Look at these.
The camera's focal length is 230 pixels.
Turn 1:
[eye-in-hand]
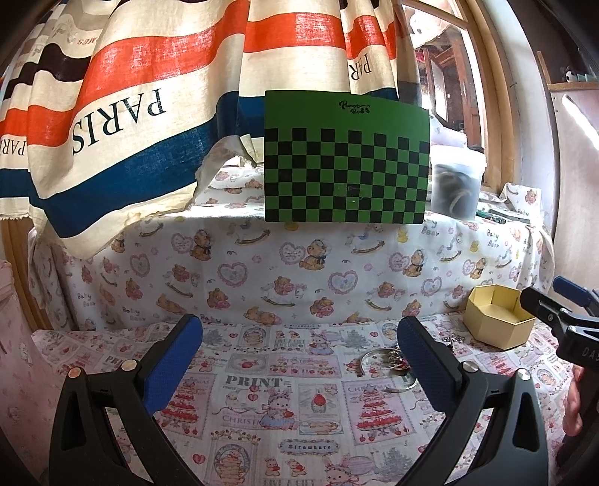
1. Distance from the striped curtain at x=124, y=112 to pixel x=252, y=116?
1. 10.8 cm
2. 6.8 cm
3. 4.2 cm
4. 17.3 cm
4.
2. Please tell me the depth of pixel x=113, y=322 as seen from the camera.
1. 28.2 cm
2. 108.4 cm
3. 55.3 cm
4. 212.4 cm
1.
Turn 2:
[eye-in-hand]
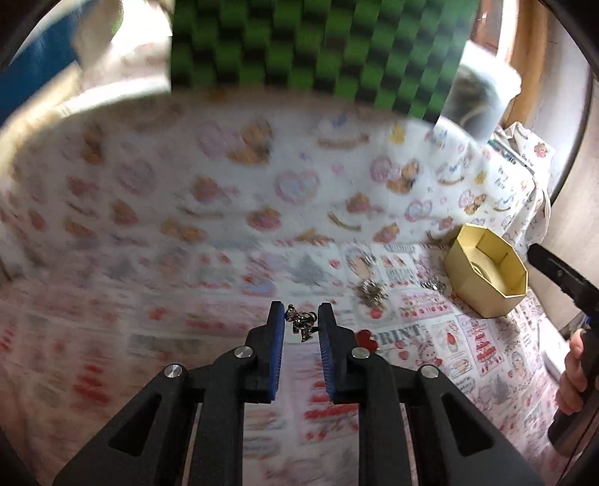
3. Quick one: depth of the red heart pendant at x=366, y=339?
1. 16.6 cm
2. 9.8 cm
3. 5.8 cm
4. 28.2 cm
1.
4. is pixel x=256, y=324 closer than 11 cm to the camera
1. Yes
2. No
2.
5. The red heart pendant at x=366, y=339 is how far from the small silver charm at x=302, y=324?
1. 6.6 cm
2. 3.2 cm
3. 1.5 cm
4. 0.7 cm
1.
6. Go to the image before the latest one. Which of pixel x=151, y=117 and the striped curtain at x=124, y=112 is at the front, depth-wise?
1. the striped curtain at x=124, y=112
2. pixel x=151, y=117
1.
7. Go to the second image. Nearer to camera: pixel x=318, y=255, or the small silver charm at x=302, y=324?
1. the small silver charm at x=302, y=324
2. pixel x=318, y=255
1.
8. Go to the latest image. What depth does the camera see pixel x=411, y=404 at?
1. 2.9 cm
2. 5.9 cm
2.
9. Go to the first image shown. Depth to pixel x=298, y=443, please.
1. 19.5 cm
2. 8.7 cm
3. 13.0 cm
3.
